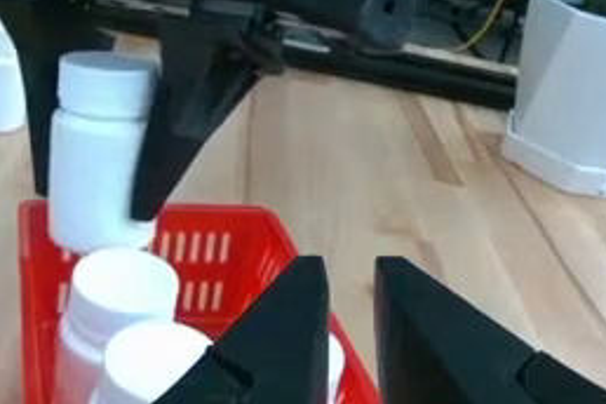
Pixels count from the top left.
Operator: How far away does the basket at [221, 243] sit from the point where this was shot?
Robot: 35.7 centimetres
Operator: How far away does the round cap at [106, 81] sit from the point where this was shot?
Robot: 26.6 centimetres
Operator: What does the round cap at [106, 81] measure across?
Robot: 3.3 centimetres
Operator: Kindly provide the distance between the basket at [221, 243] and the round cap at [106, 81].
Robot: 11.6 centimetres
